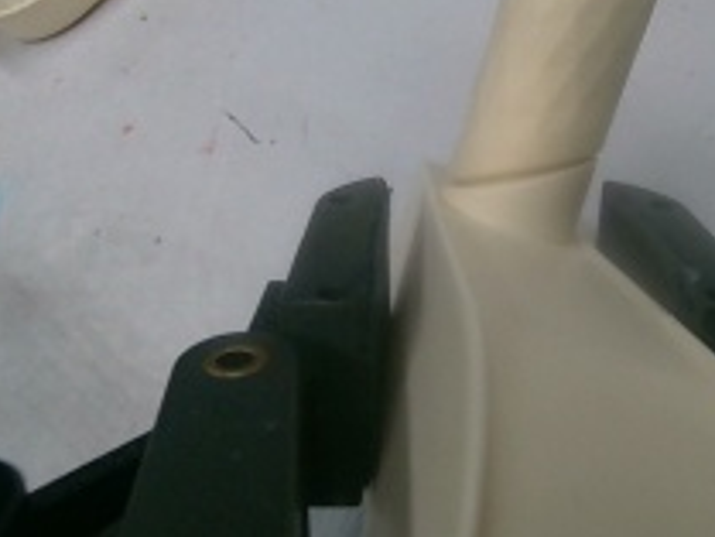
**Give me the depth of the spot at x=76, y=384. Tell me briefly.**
The z-distance from the camera to the spot at x=76, y=384 is 23.1 centimeters.

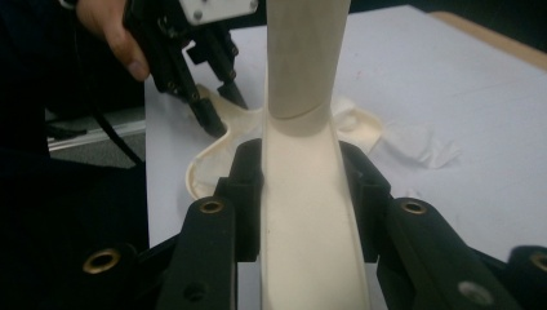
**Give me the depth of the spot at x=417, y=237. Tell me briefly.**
The z-distance from the camera to the spot at x=417, y=237 is 6.0 centimeters.

